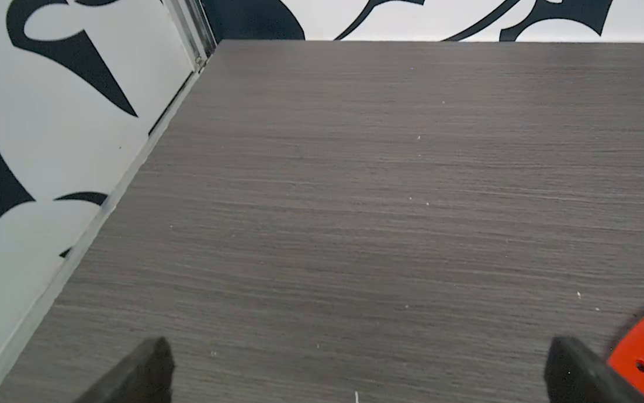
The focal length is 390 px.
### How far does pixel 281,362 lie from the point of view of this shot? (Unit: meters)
0.281

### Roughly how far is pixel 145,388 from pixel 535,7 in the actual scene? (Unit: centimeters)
51.8

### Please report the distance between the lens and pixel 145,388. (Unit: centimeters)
9.6

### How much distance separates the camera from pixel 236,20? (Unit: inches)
21.2

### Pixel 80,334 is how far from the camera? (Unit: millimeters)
320

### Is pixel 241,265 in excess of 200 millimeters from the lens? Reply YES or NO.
YES

